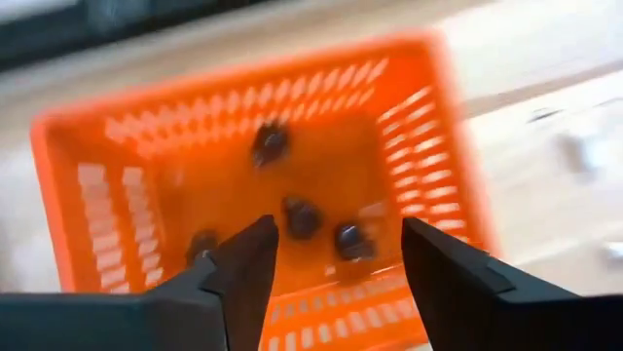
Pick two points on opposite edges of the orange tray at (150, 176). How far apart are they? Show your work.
Actual span ≈ 15.0 cm
Opposite edges: (56, 261), (474, 177)
Apparent span = √((474 - 56)² + (261 - 177)²) = 426 px
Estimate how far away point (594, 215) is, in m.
0.177
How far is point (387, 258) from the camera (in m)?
0.167
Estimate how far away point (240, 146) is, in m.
0.163
